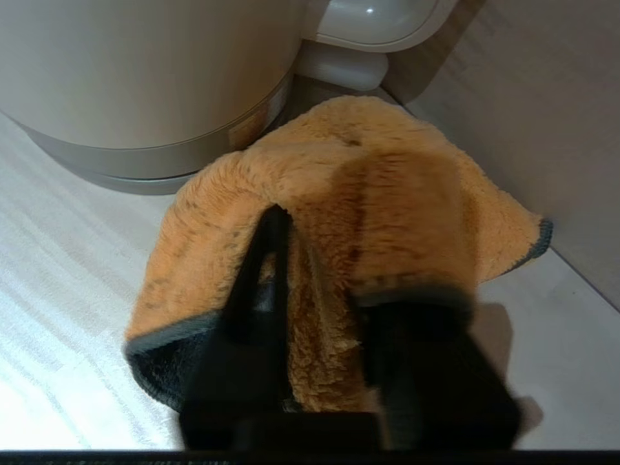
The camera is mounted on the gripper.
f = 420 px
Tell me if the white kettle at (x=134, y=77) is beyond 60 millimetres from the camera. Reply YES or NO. YES
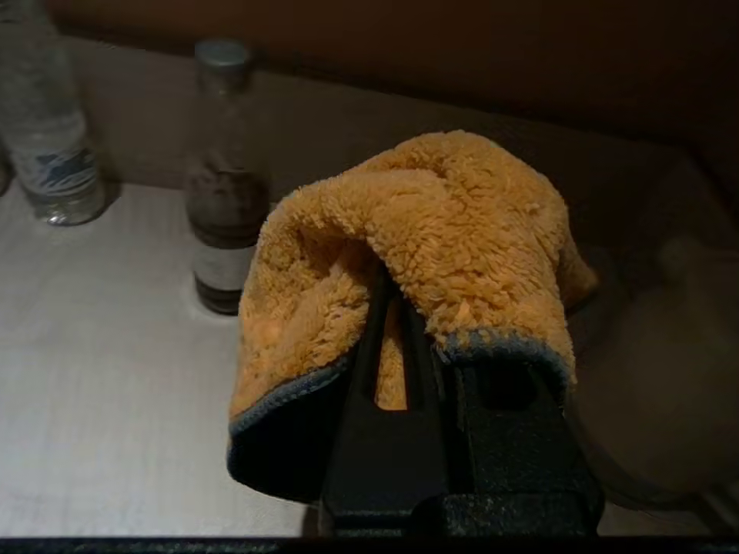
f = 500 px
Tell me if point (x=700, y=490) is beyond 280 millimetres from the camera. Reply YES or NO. YES
